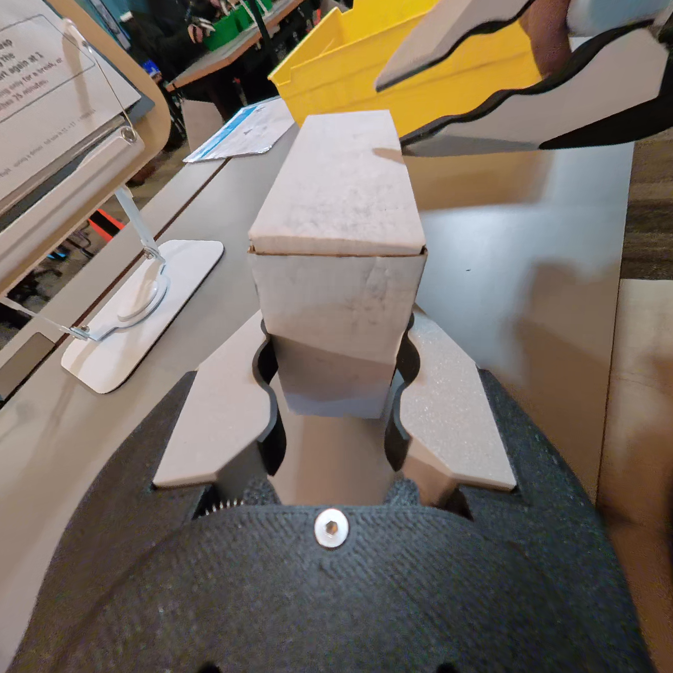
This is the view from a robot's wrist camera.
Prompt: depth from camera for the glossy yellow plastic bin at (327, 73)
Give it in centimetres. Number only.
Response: 31.0

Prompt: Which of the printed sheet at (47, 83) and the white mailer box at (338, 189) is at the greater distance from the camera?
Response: printed sheet

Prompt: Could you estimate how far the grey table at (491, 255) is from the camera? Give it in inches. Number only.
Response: 8.4

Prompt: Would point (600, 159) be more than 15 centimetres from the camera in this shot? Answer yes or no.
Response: yes

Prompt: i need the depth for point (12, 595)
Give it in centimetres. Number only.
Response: 21.2

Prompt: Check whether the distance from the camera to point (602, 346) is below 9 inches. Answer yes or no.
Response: yes

